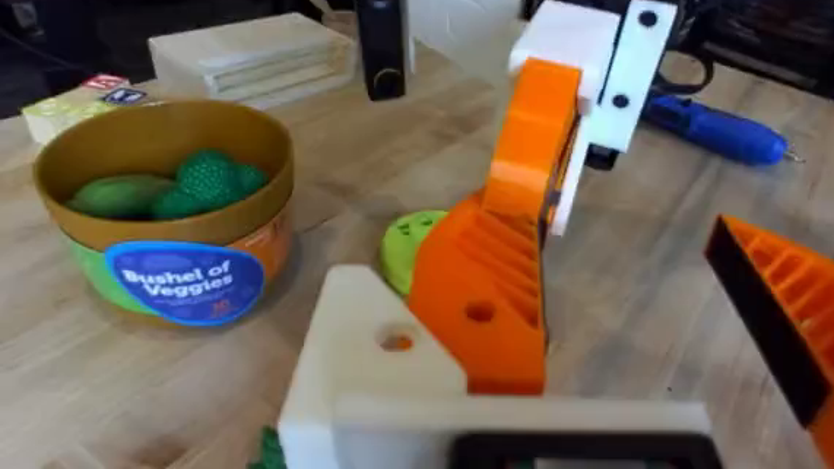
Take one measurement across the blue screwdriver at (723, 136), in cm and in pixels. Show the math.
Actual span ≈ 4.6 cm
Edge pixels: (718, 153), (731, 114)
Span in pixels = √((731 - 718)² + (153 - 114)²) = 41 px
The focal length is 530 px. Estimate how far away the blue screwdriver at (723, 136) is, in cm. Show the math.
Distance from the camera = focal length · actual span / span in pixels = 530 · 4.6 / 41 = 59.5 cm
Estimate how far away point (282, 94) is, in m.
0.608
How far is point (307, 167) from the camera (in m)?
0.509
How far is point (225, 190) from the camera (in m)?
0.306
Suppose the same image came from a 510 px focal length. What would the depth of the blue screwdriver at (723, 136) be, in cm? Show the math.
Distance from the camera = focal length · actual span / span in pixels = 510 · 4.6 / 41 = 57.2 cm
